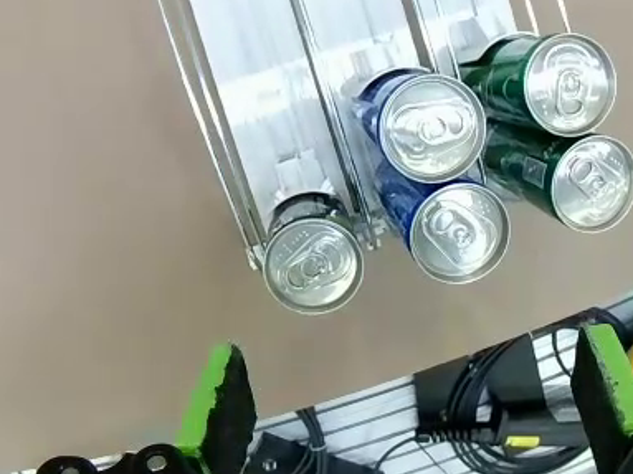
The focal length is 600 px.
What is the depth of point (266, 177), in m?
0.410
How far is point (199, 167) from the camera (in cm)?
40.8
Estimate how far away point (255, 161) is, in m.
0.406
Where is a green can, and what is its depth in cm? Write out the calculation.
Pixel: (582, 179)
Edges: (554, 216), (564, 138)
Size in pixels = sqrt((564 - 554)**2 + (216 - 138)**2) = 79 px
Physical size ~ 4.1 cm
Depth = focal length * physical size / size in pixels = 600 * 4.1 / 79 = 31.1 cm
